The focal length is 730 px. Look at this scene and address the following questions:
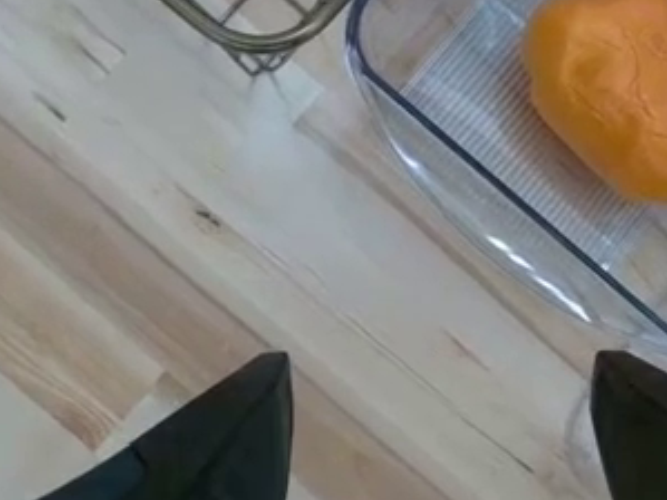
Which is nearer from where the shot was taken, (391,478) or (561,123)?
(561,123)

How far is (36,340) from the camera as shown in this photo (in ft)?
0.983

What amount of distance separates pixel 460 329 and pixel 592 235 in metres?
0.071

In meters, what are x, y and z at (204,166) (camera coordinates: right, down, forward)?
(-0.053, -0.035, 0.306)

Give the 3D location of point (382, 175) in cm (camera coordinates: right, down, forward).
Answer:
(2.1, -3.2, 30.8)

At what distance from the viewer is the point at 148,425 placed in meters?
0.299

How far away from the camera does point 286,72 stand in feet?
1.016

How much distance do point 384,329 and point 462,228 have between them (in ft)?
0.176

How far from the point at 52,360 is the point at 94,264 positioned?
0.042m

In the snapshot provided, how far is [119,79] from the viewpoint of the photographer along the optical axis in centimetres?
30.7

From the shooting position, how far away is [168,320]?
0.989ft

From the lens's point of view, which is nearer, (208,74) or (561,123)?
(561,123)

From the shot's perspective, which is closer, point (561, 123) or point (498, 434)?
point (561, 123)

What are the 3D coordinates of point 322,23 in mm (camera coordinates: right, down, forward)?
(-4, -94, 304)

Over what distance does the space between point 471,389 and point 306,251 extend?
9.1 centimetres

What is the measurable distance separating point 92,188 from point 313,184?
91 millimetres

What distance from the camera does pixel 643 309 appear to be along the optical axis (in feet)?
0.675

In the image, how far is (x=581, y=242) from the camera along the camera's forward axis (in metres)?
0.309

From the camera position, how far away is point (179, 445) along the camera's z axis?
0.246ft

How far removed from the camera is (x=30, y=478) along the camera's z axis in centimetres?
29.6

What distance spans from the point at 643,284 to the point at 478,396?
88 mm
